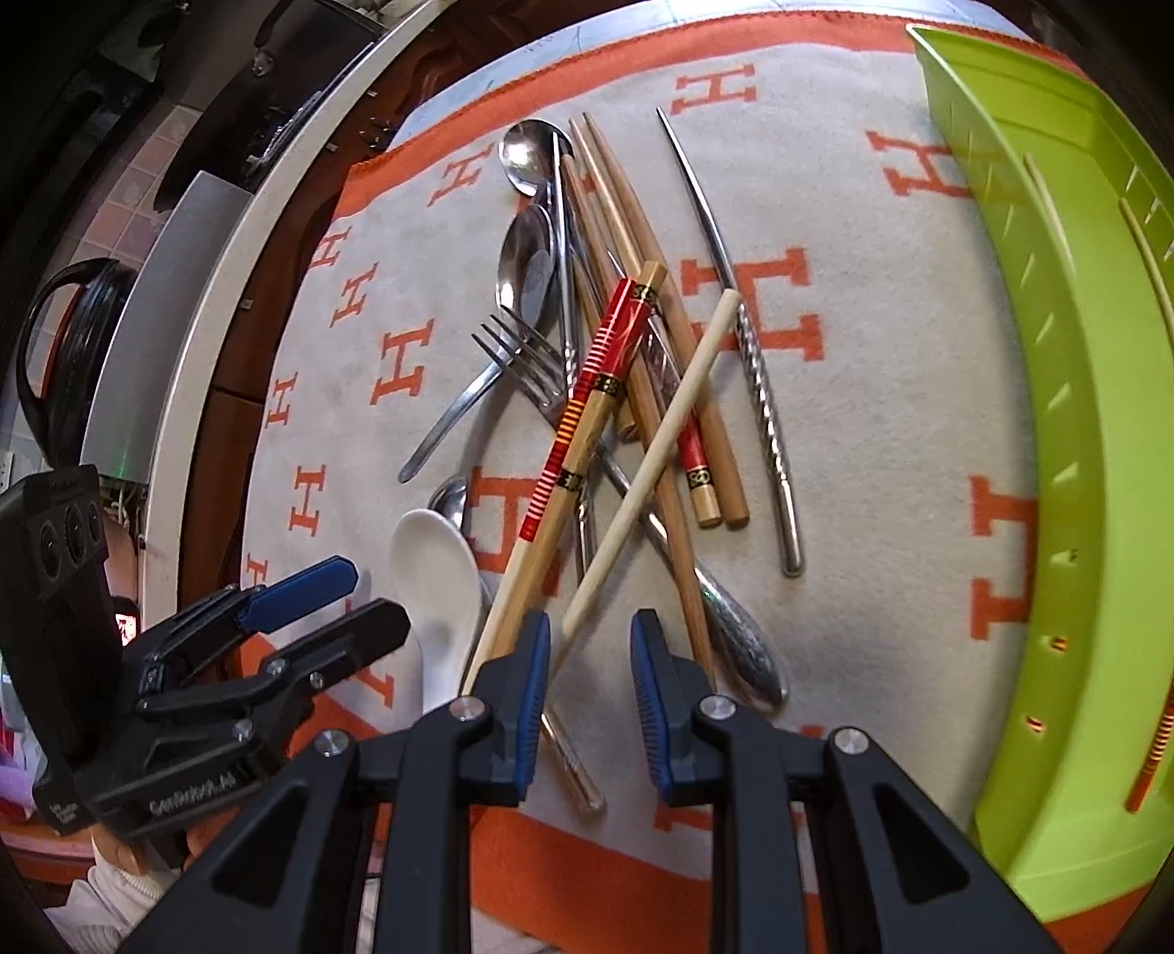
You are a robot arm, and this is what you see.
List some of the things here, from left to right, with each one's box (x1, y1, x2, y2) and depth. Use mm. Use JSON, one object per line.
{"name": "white orange placemat", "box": [242, 12, 1035, 954], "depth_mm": 109}
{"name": "white plastic spoon", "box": [390, 509, 481, 713], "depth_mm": 156}
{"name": "wooden chopstick", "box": [462, 262, 666, 693], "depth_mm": 128}
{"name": "metal fork", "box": [473, 316, 790, 710], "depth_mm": 162}
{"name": "metal spoon", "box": [498, 118, 572, 199], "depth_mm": 178}
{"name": "metal chopstick", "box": [553, 133, 596, 580], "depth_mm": 150}
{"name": "wooden chopstick", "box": [571, 121, 723, 528], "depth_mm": 125}
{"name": "wooden chopstick", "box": [583, 113, 750, 528], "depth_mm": 119}
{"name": "wooden chopstick", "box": [585, 236, 708, 644], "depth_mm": 124}

